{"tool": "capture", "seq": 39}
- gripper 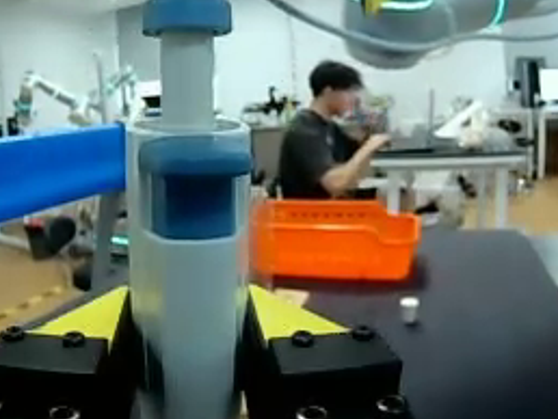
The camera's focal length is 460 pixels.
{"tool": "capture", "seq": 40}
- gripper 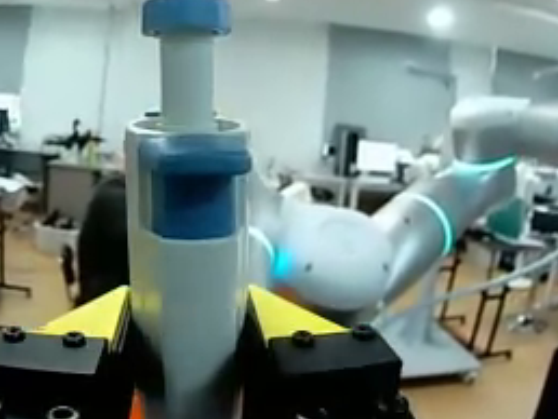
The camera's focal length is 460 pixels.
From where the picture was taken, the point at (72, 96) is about 4.93 meters away.
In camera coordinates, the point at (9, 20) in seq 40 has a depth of 4.62 meters.
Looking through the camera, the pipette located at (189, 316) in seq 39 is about 0.10 meters away.
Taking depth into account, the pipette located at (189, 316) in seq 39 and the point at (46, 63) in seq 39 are 6.03 meters apart.
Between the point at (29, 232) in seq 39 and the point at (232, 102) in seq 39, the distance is 3.54 meters.
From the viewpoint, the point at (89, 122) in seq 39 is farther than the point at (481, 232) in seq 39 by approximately 1.97 meters.
